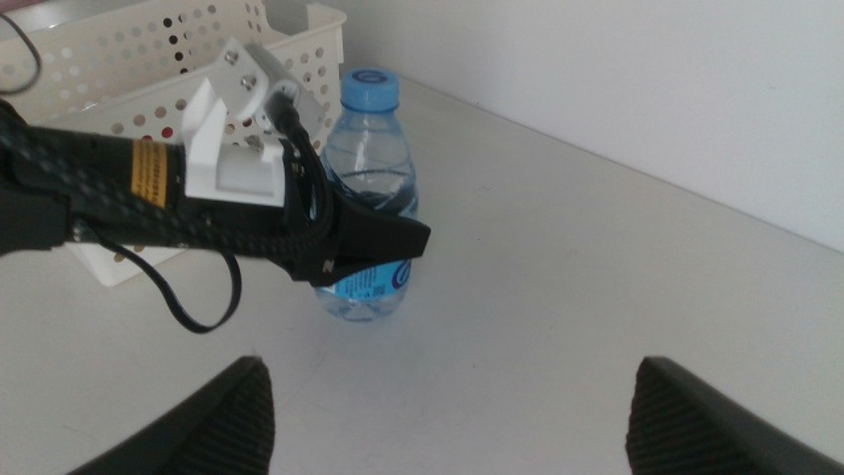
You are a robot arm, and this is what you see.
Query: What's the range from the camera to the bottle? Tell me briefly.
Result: Roughly 320 millimetres from the viewpoint.
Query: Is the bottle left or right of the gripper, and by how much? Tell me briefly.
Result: 36 millimetres to the left or so.
